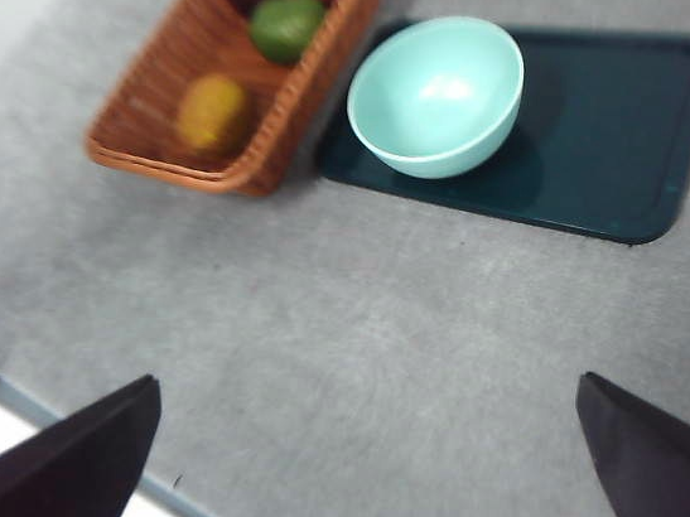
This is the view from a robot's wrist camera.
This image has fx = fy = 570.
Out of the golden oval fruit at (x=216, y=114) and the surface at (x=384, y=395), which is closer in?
The surface at (x=384, y=395)

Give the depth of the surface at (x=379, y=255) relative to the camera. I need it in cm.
40.5 cm

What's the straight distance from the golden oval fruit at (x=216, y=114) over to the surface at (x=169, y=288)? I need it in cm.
14.5 cm

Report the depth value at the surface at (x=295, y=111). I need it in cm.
44.6 cm

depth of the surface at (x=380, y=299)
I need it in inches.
15.3 in

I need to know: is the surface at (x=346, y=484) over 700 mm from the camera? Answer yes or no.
No

